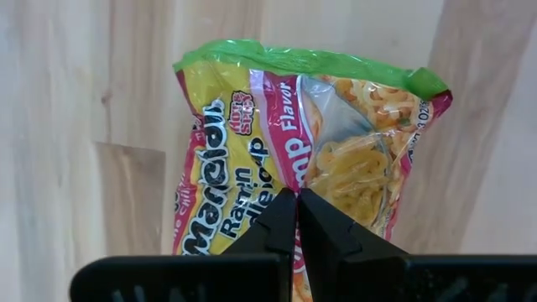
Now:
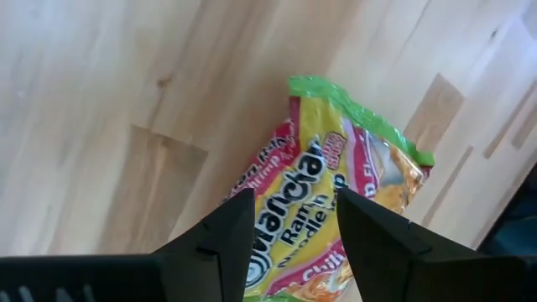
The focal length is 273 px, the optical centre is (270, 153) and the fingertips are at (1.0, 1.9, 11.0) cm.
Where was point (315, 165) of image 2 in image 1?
[214, 135]
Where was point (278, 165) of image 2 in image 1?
[191, 147]
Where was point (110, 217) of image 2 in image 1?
[106, 226]
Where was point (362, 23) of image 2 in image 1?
out of view
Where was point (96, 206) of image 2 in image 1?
[94, 218]
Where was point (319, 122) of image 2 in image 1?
[203, 85]
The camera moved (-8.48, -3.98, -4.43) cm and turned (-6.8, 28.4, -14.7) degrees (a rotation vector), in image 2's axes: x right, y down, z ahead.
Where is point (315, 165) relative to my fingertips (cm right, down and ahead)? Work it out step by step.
Same point in image 1: (214, 135)
Lens distortion: small
Without the rotation = (214, 135) rotated by (6.8, -28.4, 14.7) degrees = (54, 53)
Disparity in x = 54 − 315 = -261 px
Pixels from centre = 54 − 270 = -216 px
Depth = (focal length × move right − pixels from centre × move ahead) ÷ disparity = (273 × (-8.48) − (-216) × (-4.43)) ÷ (-261) = (-2315.04 − 956.88) ÷ (-261) = -3271.92 ÷ (-261) = 12.5 cm
Right of the camera = (x − centre x) × depth ÷ focal length = (315 − 270) × 12.5 ÷ 273 = 2.1 cm
Down from the camera = (y − centre y) × depth ÷ focal length = (165 − 153) × 12.5 ÷ 273 = 0.5 cm
From the fingertips = (right, down, depth) − fingertips = (2.1, 0.5, 12.5) − (1.0, 1.9, 11.0) = (1.1, -1.4, 1.5) cm
Between the fingers? no
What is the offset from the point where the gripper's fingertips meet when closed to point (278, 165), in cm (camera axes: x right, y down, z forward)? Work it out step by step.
Same point in image 1: (191, 147)
Lens distortion: small
Without the rotation = (191, 147) rotated by (6.8, -28.4, 14.7) degrees = (11, 57)
Disparity in x = 11 − 278 = -267 px
Pixels from centre = 11 − 270 = -259 px
Depth = (focal length × move right − pixels from centre × move ahead) ÷ disparity = (273 × (-8.48) − (-259) × (-4.43)) ÷ (-267) = (-2315.04 − 1147.37) ÷ (-267) = -3462.41 ÷ (-267) = 13.0 cm
Right of the camera = (x − centre x) × depth ÷ focal length = (278 − 270) × 13.0 ÷ 273 = 0.4 cm
Down from the camera = (y − centre y) × depth ÷ focal length = (165 − 153) × 13.0 ÷ 273 = 0.6 cm
From the fingertips = (right, down, depth) − fingertips = (0.4, 0.6, 13.0) − (1.0, 1.9, 11.0) = (-0.6, -1.3, 2.0) cm
Between the fingers? no
